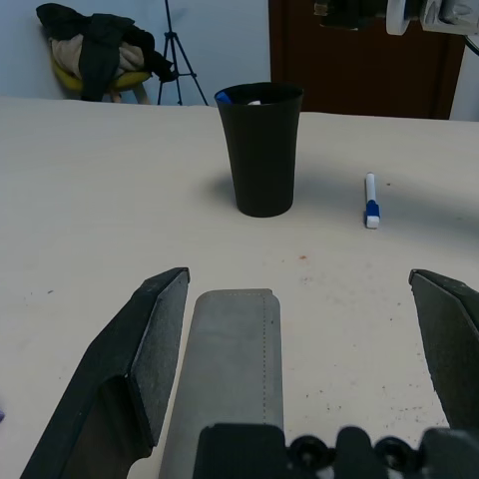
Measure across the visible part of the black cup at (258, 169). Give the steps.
Physical size ≈ 13.2 cm
Edge pixels: (258, 83), (258, 217)
Apparent size = 217 - 83 = 134 px
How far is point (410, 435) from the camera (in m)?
0.20
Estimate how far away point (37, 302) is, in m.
0.31
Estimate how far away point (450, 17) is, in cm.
25.9
